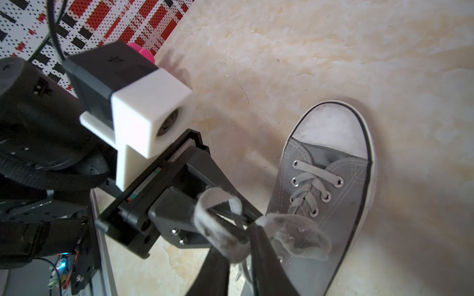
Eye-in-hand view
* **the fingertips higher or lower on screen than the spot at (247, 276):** higher
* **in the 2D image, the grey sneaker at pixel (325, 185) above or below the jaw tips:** above
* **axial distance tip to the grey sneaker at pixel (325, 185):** 5.7 centimeters
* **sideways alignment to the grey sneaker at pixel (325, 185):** right by 7.7 centimeters
